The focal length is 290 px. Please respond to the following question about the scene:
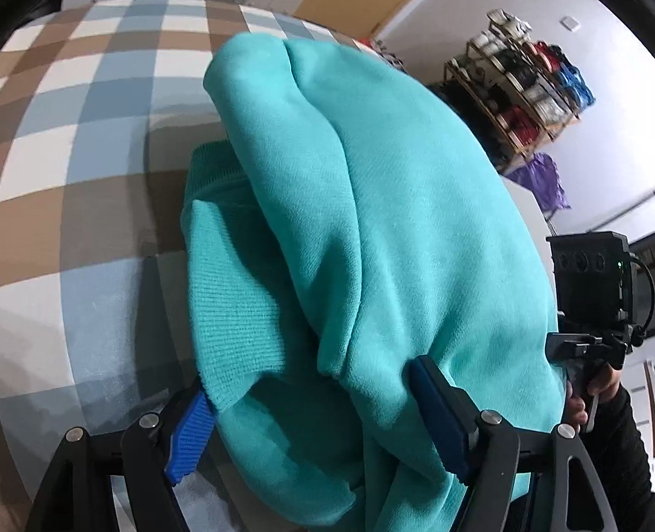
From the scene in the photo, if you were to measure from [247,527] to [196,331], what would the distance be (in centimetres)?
11.1

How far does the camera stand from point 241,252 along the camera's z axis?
104 millimetres

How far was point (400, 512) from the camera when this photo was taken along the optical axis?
0.071m

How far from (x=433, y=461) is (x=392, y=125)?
149 millimetres

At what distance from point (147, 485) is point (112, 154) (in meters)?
0.169

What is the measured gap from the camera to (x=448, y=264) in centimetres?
11.6

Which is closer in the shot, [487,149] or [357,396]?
[357,396]

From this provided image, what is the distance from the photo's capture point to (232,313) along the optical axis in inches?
3.66

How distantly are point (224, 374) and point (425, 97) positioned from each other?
0.187m

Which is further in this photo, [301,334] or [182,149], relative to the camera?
[182,149]

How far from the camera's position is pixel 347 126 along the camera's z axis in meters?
0.122

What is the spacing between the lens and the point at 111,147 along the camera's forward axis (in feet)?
0.408

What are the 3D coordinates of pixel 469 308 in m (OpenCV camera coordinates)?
(0.061, 0.017, 0.111)

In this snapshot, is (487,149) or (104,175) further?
(487,149)

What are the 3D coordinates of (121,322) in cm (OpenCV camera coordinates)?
(-9.5, 2.4, 10.5)

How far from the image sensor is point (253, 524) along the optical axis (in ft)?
0.314

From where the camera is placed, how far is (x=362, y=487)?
87 millimetres
